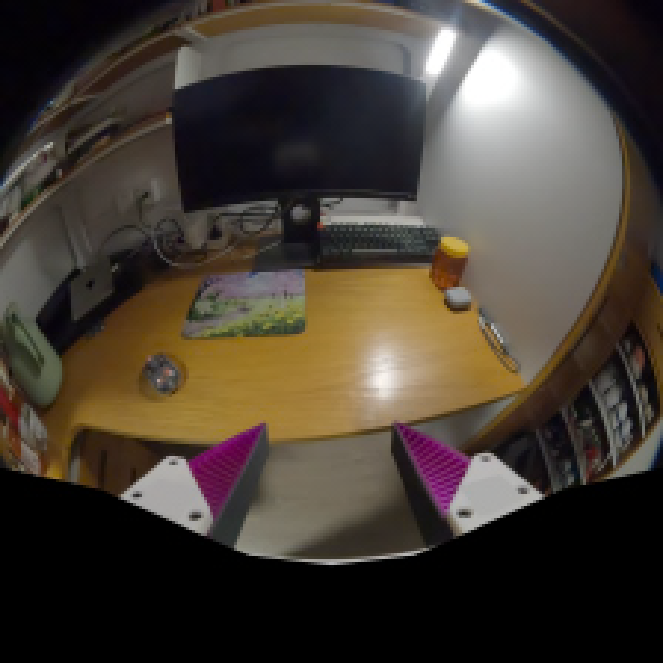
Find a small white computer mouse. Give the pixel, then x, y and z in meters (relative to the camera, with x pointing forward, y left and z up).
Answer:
(460, 297), at (0.547, -0.298, 0.077)

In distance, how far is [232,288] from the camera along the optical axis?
0.574 meters

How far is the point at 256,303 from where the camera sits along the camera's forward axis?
21.28 inches

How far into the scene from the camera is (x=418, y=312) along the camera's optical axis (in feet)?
1.798

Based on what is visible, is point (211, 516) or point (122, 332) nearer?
point (211, 516)

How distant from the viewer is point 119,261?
630 millimetres

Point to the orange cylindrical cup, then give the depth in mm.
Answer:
(451, 261), 554 mm

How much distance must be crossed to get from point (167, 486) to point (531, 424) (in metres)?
1.117

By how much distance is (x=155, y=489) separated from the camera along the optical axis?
6.8 centimetres

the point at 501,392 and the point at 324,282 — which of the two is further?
the point at 324,282

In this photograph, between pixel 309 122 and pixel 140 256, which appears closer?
pixel 309 122

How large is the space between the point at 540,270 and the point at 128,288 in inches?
38.21

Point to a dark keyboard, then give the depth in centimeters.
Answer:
[377, 241], 64.0 centimeters

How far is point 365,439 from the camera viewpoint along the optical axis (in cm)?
115.8

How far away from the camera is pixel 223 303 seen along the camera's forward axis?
1.767 ft

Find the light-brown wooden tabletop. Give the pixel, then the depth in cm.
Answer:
(327, 356), 45.7 cm

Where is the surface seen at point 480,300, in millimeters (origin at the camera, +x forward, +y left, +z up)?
(559, -366, 74)

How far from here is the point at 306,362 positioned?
446 mm

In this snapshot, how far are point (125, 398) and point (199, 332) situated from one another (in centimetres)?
21.2

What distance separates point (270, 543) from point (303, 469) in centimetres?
40.1

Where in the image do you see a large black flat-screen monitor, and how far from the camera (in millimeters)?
(297, 134), 412 millimeters

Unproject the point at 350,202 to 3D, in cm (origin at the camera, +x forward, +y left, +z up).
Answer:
(80.1, -6.3, 43.2)
